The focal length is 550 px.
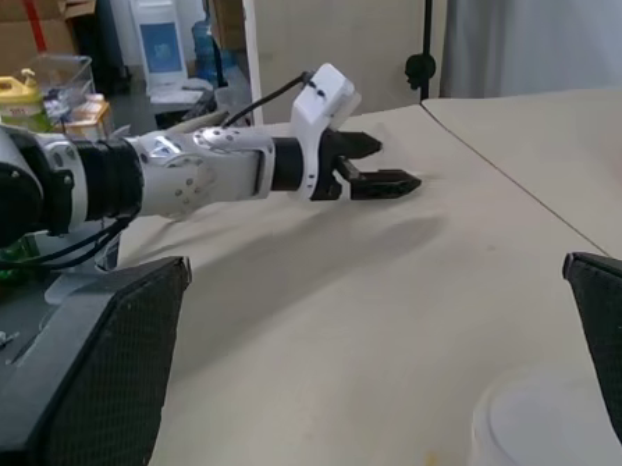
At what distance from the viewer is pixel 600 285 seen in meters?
0.087

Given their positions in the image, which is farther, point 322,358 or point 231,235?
point 231,235

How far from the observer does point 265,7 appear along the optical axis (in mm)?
1072

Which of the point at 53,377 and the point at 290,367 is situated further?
the point at 290,367

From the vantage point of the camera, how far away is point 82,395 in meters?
0.063

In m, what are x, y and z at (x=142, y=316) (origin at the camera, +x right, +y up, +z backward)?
(-0.024, -0.012, -0.081)

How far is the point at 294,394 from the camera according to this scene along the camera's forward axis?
324 millimetres

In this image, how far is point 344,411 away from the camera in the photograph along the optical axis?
31.0 cm

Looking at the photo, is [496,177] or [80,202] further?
[496,177]

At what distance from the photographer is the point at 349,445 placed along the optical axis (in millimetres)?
289

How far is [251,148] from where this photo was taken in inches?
17.53

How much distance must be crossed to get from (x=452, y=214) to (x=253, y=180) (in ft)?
0.602

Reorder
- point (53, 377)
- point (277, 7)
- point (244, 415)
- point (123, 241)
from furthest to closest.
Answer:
point (277, 7), point (123, 241), point (244, 415), point (53, 377)

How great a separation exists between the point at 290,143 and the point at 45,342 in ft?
1.357

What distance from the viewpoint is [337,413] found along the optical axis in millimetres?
308

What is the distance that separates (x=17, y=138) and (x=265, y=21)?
2.738ft

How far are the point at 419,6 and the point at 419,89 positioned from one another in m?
0.168

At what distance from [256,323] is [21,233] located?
6.06 inches

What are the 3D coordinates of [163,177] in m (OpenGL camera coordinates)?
(-0.104, 0.040, -0.398)

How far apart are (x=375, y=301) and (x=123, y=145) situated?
20.8cm

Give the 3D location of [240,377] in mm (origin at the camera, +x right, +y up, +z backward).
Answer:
(-43, -90, -340)

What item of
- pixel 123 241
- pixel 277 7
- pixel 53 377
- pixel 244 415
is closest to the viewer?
pixel 53 377

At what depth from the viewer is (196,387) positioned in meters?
0.336
